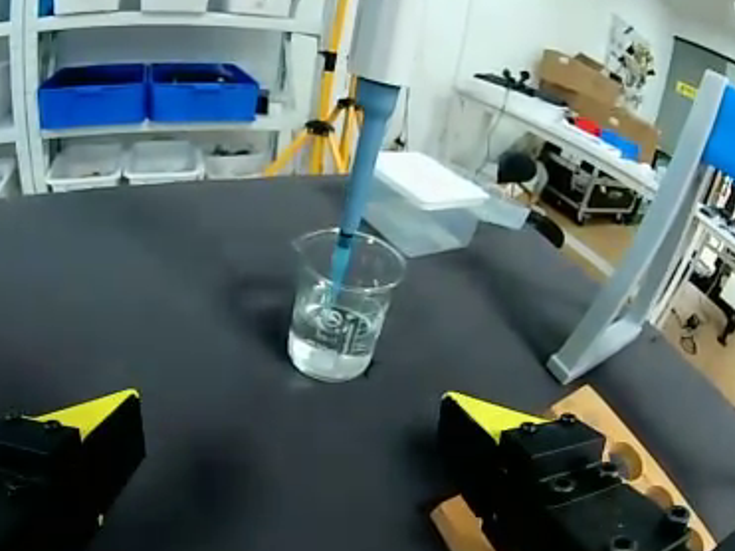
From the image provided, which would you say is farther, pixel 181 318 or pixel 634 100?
pixel 634 100

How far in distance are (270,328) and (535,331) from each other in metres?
0.239

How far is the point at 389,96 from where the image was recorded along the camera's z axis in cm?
17.7

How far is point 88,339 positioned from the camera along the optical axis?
0.773 ft

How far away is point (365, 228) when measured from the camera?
45.8cm

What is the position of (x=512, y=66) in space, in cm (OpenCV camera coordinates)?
(115.1, -152.7, 274.6)

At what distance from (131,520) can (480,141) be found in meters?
3.059

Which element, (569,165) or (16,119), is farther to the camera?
(569,165)

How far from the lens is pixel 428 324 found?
0.345m

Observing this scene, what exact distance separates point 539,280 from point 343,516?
34.8cm

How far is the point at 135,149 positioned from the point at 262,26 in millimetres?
812

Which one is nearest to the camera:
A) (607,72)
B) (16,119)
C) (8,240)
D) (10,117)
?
(8,240)

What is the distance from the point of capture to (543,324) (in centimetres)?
38.0

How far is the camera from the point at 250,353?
0.272 metres

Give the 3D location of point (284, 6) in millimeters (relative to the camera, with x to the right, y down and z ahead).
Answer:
(-275, -1005, 1313)

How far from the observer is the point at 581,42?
297.9 centimetres

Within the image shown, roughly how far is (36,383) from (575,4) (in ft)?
13.133

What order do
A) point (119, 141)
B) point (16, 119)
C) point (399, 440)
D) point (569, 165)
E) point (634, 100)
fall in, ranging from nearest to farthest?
point (399, 440), point (16, 119), point (119, 141), point (569, 165), point (634, 100)

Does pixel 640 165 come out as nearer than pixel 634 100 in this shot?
Yes

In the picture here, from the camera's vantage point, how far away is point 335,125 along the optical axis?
2.082m

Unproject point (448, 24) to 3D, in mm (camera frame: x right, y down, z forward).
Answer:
(582, -1568, 2297)

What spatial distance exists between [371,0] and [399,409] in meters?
0.233

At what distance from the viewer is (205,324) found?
11.13 inches
